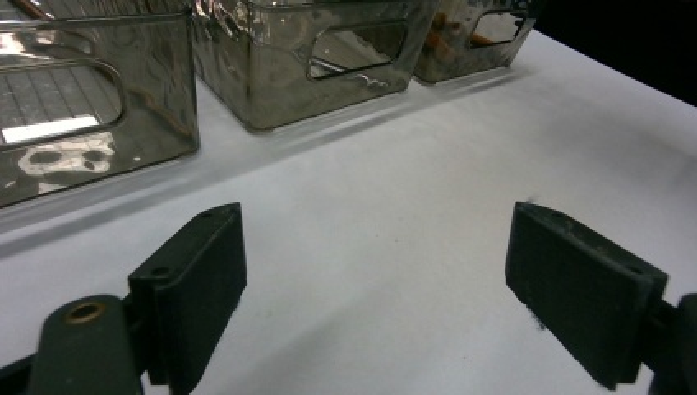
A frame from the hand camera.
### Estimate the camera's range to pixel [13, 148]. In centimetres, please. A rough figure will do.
14

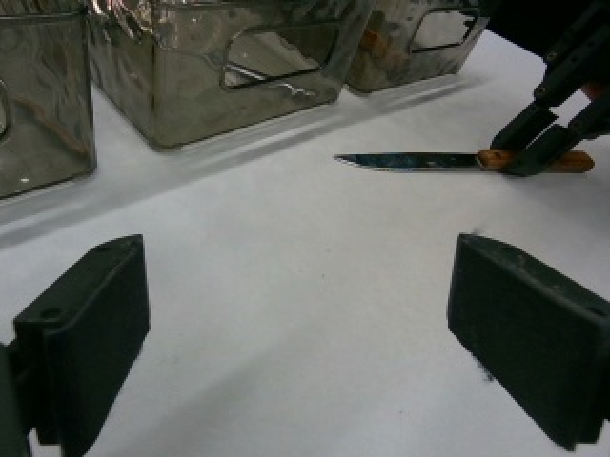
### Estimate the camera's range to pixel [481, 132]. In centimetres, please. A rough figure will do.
33

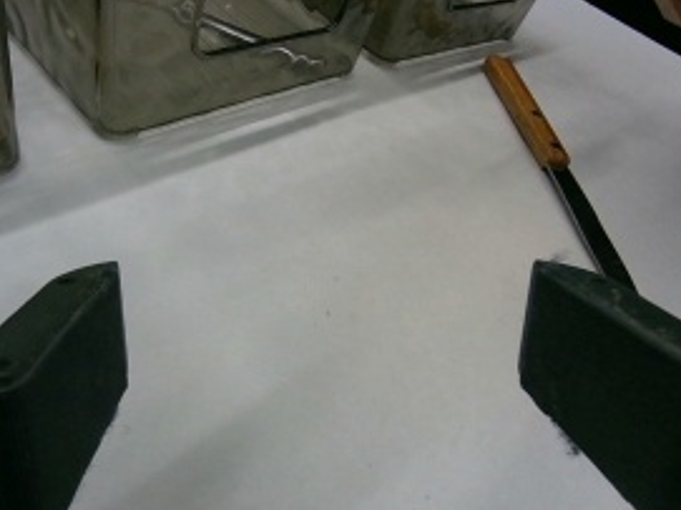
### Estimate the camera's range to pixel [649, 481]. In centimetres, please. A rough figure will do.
8

